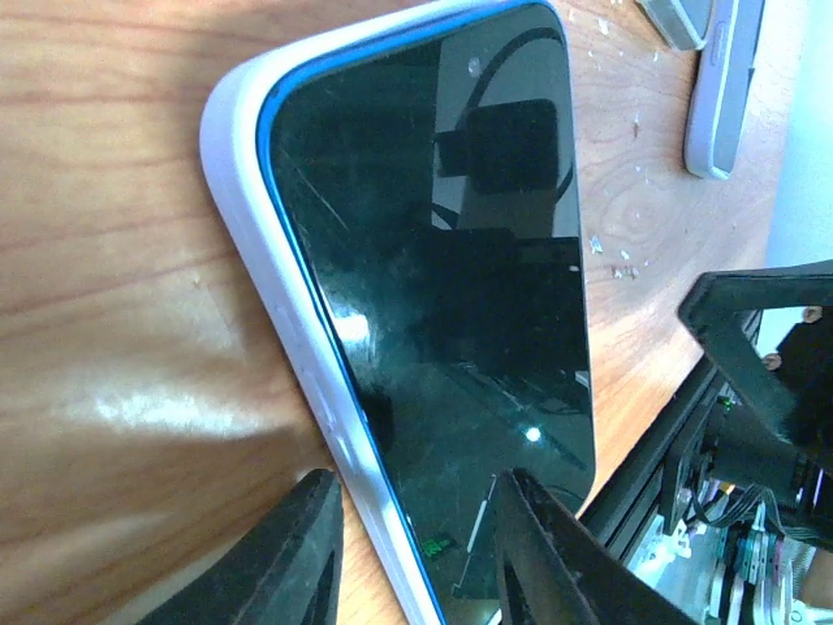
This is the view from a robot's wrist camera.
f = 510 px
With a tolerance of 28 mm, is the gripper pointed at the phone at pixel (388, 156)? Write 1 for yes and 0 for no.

0

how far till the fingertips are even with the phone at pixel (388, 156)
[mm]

12 mm

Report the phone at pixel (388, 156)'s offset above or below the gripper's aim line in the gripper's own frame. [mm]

up: 60 mm

